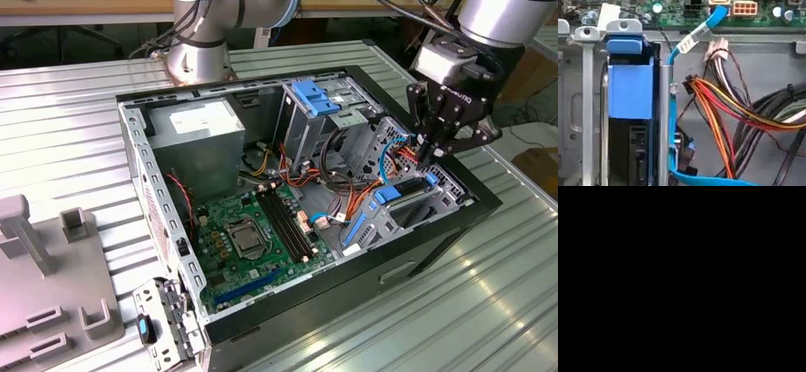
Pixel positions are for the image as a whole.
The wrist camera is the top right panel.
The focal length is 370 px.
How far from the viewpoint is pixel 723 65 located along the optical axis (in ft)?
1.032

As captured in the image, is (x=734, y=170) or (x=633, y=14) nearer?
(x=734, y=170)

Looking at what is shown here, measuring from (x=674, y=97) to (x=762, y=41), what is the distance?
11.1 centimetres

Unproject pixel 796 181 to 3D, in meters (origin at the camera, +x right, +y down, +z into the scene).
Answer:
(0.101, 0.080, 0.350)

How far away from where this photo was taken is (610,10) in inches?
10.50

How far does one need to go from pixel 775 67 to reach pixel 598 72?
0.194 metres

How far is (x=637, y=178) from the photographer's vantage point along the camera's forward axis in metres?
0.189

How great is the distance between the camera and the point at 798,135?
336 millimetres

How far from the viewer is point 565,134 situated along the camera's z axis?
13.23 inches

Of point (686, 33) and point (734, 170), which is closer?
point (734, 170)

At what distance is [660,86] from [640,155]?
3.7 centimetres

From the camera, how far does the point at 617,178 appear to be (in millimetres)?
189

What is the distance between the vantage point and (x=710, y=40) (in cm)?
32.9

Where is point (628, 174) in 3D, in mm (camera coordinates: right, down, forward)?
(-28, 42, 189)

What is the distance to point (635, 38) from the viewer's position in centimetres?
17.9

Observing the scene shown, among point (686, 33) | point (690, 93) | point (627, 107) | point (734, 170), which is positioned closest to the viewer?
point (627, 107)

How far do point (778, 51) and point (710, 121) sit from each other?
0.103 meters
